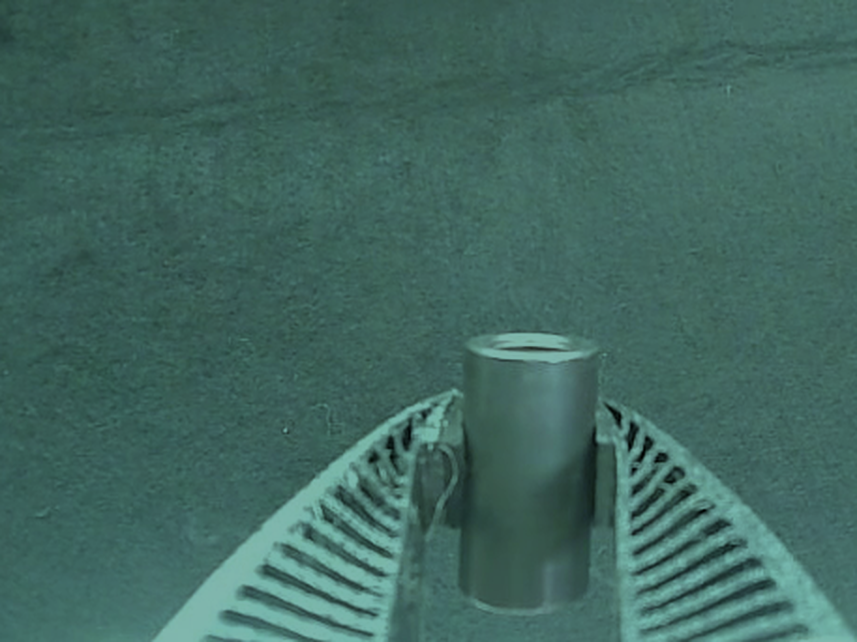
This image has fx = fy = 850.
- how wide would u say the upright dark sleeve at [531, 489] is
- ~0.8 inches
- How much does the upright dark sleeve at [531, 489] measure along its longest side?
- ~1.6 inches
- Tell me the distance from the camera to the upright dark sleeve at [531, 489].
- ~4.7 inches
